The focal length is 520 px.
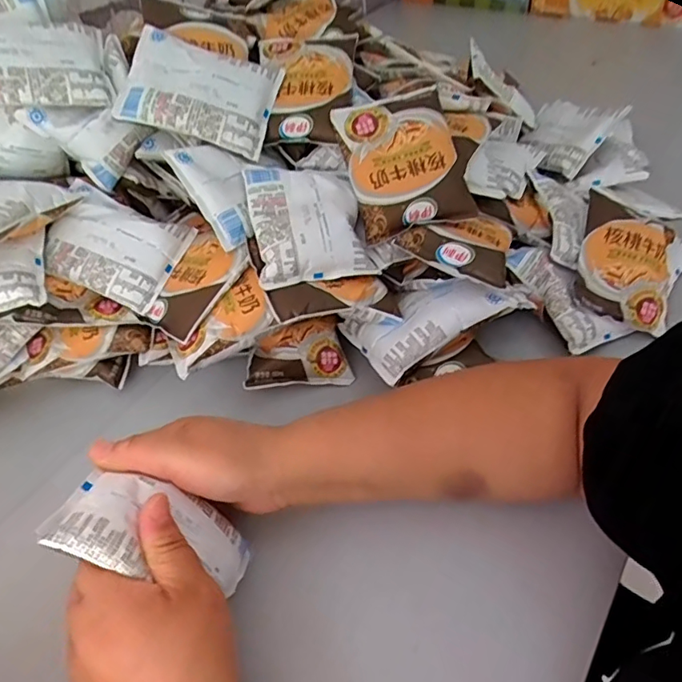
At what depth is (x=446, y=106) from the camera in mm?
508

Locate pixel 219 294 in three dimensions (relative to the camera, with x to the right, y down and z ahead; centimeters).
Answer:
(-10.1, -3.9, 43.4)

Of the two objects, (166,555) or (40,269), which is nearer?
(166,555)

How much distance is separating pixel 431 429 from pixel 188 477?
0.157 meters

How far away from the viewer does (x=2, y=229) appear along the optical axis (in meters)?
0.392

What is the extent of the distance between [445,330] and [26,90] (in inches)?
15.85

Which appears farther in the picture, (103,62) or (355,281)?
(103,62)

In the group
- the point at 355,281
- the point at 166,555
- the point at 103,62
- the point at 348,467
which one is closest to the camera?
the point at 166,555

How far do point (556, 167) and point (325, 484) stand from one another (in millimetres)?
457

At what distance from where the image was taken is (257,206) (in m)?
0.441

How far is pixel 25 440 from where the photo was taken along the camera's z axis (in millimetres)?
460

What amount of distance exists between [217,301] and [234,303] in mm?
17

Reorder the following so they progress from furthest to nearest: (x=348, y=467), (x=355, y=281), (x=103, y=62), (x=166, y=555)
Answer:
(x=103, y=62) → (x=355, y=281) → (x=348, y=467) → (x=166, y=555)

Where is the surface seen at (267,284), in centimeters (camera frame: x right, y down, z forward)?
(-5.7, -4.4, 40.7)

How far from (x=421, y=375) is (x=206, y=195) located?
235mm

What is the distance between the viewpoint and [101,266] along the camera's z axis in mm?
445

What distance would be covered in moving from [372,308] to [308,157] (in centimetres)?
16.3

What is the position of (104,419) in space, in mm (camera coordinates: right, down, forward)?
(-213, 71, 467)

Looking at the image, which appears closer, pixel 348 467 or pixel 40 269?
pixel 348 467

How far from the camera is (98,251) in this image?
0.450 m

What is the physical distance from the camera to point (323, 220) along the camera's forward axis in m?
0.419

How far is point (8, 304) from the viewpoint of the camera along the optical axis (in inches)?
16.10

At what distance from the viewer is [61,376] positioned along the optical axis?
491 mm
